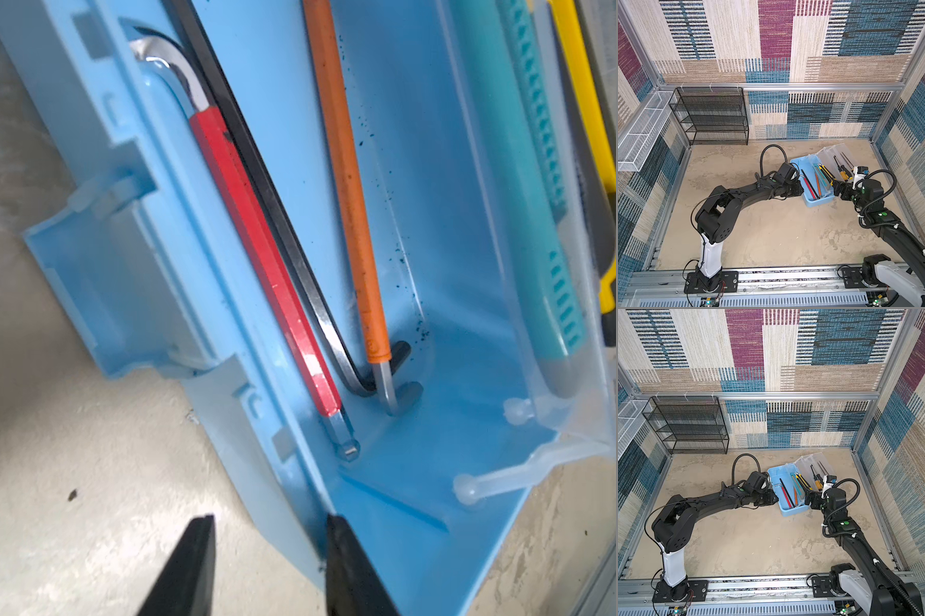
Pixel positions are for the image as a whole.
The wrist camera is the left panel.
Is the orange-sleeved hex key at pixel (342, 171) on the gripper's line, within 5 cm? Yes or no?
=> No.
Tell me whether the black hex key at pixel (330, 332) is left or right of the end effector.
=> right
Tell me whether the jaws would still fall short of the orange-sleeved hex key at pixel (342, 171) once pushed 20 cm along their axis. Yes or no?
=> No.
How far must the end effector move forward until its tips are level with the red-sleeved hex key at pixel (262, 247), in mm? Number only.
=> 82
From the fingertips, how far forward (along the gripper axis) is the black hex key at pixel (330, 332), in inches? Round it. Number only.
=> 3
